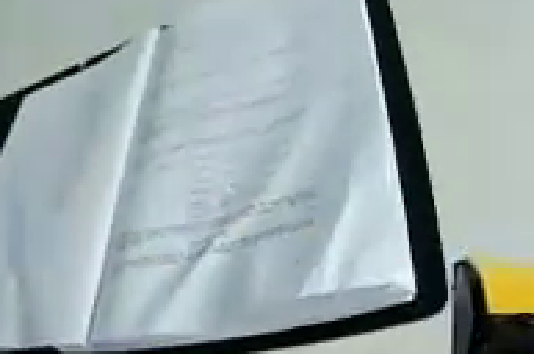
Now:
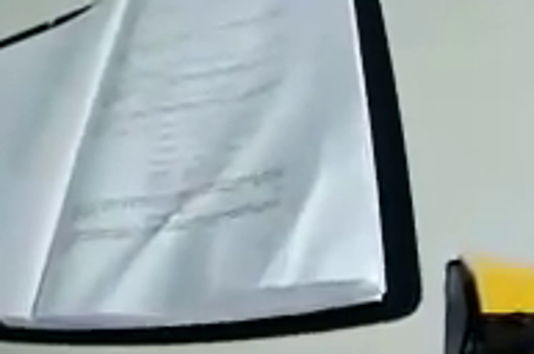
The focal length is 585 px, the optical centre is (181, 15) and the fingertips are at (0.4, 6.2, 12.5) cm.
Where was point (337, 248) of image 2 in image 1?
[369, 257]
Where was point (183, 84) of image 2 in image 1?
[215, 117]
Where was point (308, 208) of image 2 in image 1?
[341, 223]
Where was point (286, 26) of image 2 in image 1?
[308, 56]
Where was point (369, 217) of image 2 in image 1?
[397, 226]
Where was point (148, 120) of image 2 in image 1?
[184, 153]
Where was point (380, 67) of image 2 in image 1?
[399, 87]
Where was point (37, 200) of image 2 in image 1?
[83, 234]
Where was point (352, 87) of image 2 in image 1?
[374, 108]
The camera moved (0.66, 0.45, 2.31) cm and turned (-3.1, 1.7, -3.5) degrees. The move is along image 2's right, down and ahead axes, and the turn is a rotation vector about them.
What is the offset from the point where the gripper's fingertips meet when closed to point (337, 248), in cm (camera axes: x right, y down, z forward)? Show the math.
In image 1: (369, 257)
Lens distortion: too large to triangulate
Depth by eye ≈ 22.3 cm
Right of the camera ≈ 6.5 cm
Down from the camera ≈ 9.7 cm
Offset = (right, down, depth) - fingertips = (6.5, 9.7, 22.3) - (0.4, 6.2, 12.5) = (6.1, 3.5, 9.8) cm
Between the fingers? no
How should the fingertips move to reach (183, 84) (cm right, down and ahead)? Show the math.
In image 1: (215, 117)
Lens distortion: small
Without the rotation = (215, 117) rotated by (3.1, -1.7, 3.5) degrees = (192, 86)
Parallax in x = 192 - 183 = 9 px, too small to triangulate
Depth by eye ≈ 36.6 cm
Right of the camera = (x - centre x) * depth / focal length = (183 - 181) * 36.6 / 585 = 0.1 cm
Down from the camera = (y - centre y) * depth / focal length = (84 - 15) * 36.6 / 585 = 4.3 cm
Offset = (right, down, depth) - fingertips = (0.1, 4.3, 36.6) - (0.4, 6.2, 12.5) = (-0.3, -1.9, 24.1) cm
Between the fingers? no
